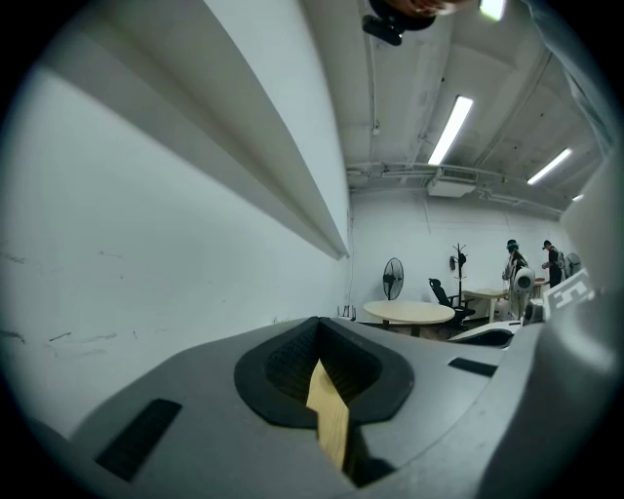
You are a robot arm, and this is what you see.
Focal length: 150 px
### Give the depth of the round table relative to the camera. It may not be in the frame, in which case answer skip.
approximately 1.30 metres

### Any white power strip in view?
nope

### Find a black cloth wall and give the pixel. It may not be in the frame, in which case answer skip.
skip

